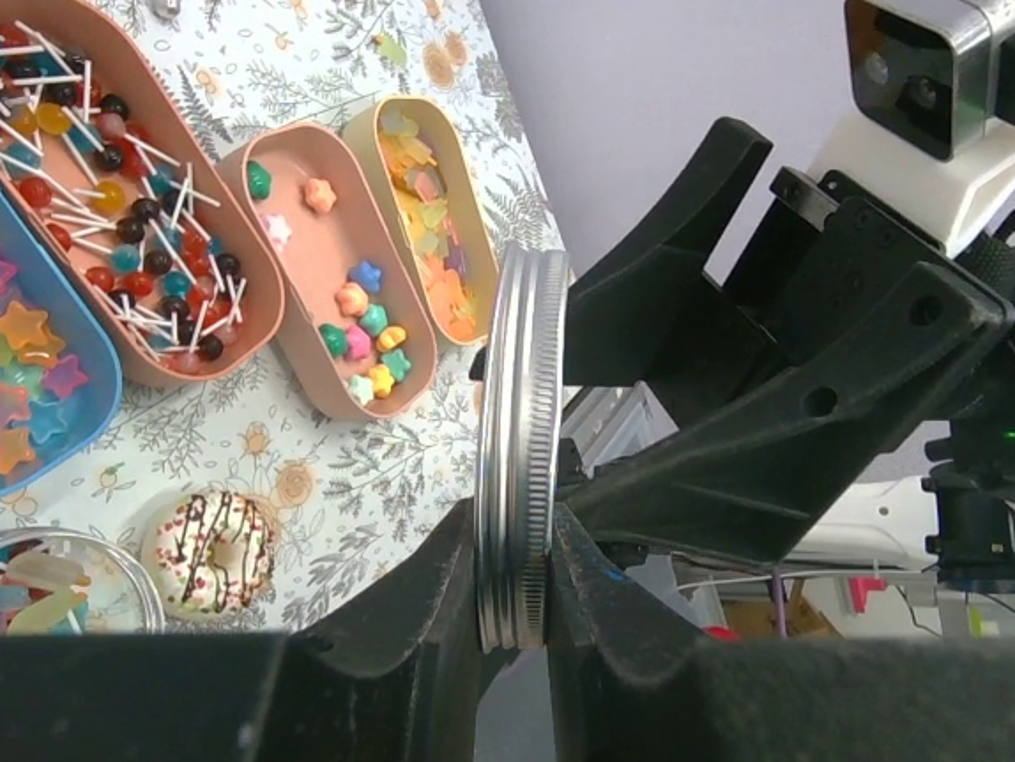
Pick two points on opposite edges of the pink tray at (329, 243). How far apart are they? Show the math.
True size ~ 19.3 cm
Edges: (265, 135), (392, 414)
Apparent size = sqrt((392 - 265)**2 + (414 - 135)**2) = 307 px
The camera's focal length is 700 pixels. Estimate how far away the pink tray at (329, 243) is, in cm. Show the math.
Depth = focal length * true size / apparent size = 700 * 19.3 / 307 = 44.0 cm
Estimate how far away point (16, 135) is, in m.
0.315
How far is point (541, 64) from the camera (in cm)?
72.2
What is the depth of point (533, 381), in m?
0.111
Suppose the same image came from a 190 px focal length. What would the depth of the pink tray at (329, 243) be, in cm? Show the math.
Depth = focal length * true size / apparent size = 190 * 19.3 / 307 = 11.9 cm
